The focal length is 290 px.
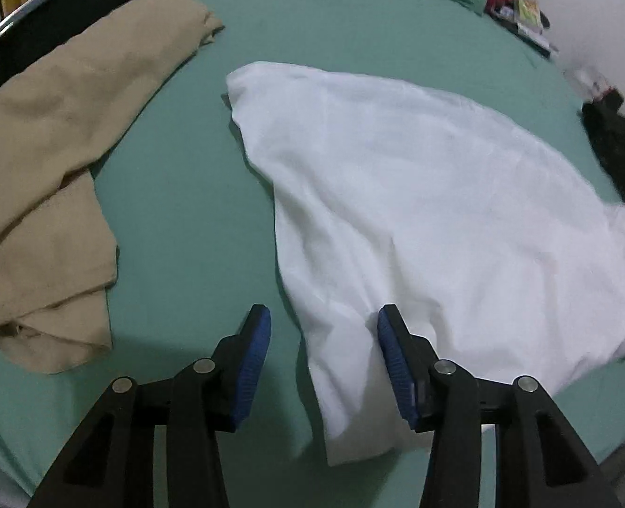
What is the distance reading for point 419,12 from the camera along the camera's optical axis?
1.228 ft

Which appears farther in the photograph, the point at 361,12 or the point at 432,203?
the point at 361,12

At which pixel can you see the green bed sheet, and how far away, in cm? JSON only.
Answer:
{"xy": [178, 211], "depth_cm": 13.5}

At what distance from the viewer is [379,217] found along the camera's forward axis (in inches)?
5.49

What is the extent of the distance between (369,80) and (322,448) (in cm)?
23.2

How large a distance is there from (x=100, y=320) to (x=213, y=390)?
7.1cm

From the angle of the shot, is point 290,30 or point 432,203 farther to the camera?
point 290,30

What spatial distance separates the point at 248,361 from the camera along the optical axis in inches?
3.30

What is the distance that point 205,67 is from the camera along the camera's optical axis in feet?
0.597

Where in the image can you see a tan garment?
(46, 164)

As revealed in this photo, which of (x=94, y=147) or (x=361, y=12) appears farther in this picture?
(x=361, y=12)

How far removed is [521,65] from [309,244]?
74.4cm

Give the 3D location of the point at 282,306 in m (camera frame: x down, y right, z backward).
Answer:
(0.024, -0.014, -0.130)

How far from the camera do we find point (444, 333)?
124mm

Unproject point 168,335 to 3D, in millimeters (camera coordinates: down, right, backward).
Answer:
(37, -63, -113)

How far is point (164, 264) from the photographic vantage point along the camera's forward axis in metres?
0.123

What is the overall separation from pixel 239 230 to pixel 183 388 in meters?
0.087

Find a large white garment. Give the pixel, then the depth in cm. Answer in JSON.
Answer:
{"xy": [422, 211], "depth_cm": 15.0}

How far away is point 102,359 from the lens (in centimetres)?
9.9

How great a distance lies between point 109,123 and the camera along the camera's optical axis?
123 mm
